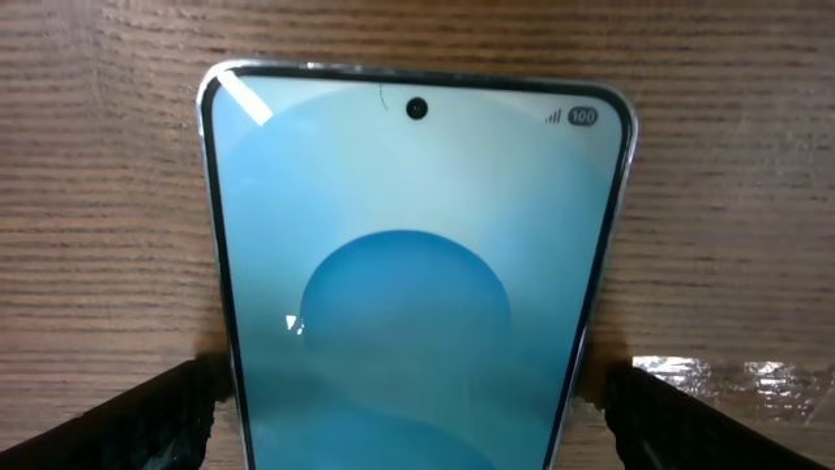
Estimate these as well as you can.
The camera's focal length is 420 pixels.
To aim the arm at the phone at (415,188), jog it 0.0 in right and 1.8 in up.
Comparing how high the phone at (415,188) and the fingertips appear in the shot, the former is higher.
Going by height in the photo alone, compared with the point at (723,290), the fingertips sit lower.
